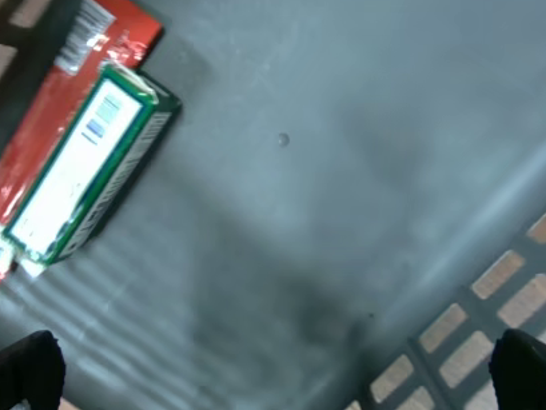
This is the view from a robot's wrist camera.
the surface at (489, 254) range from camera: 21.2 cm
farther item, the surface at (230, 399) vs the surface at (264, 166): The surface at (230, 399)
distance from camera to the surface at (371, 88): 20.2 cm
the surface at (446, 34) distance from lens: 19.5 cm
